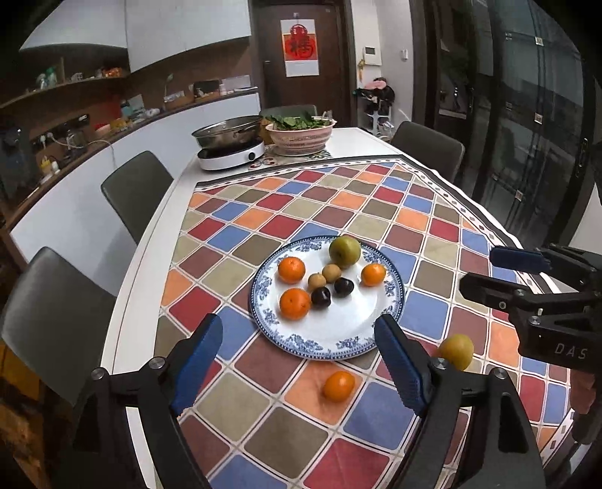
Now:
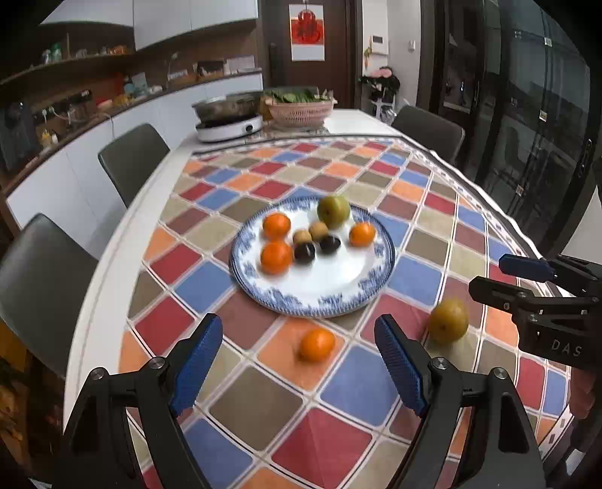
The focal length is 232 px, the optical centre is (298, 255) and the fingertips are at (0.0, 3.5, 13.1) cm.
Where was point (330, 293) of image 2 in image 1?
[347, 336]
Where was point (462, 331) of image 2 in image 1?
[466, 363]
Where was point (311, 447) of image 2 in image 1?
[337, 472]
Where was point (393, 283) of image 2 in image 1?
[404, 320]
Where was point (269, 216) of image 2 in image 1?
[284, 259]
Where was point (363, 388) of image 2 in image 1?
[381, 419]
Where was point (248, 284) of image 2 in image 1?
[270, 331]
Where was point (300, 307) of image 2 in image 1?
[320, 351]
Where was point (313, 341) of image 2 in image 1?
[335, 381]
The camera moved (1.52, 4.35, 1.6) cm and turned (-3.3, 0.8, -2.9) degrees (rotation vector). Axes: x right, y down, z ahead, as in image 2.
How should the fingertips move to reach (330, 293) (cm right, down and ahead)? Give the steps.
Same point in image 1: (347, 336)
Lens distortion: too large to triangulate
Depth ≈ 26.1 cm
Right of the camera = (x - centre x) * depth / focal length = (330 - 298) * 26.1 / 232 = 3.6 cm
Down from the camera = (y - centre y) * depth / focal length = (293 - 255) * 26.1 / 232 = 4.3 cm
Offset = (right, down, depth) - fingertips = (3.6, 4.3, 26.1) - (0.0, 3.5, 13.1) = (3.6, 0.8, 13.0) cm
Between the fingers? no
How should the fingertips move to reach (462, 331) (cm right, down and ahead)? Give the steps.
Same point in image 1: (466, 363)
Lens distortion: too large to triangulate
Depth ≈ 18.4 cm
Right of the camera ≈ 16.7 cm
Down from the camera ≈ 7.7 cm
Offset = (right, down, depth) - fingertips = (16.7, 7.7, 18.4) - (0.0, 3.5, 13.1) = (16.7, 4.2, 5.3) cm
Between the fingers? no
